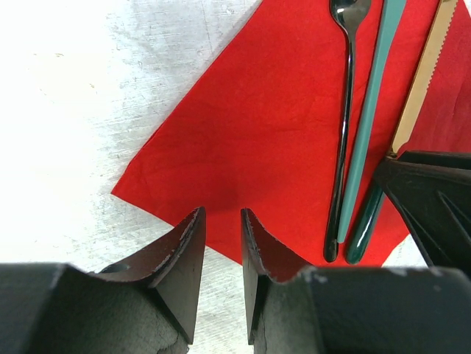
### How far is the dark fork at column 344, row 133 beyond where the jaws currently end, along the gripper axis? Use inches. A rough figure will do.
2 inches

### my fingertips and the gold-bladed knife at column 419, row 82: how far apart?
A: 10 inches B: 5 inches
B

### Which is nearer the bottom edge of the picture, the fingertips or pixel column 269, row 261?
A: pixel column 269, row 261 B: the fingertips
A

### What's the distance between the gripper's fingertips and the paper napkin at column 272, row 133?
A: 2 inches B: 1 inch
A

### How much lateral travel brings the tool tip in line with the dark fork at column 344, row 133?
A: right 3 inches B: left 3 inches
A

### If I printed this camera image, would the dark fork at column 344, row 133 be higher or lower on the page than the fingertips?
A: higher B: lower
A

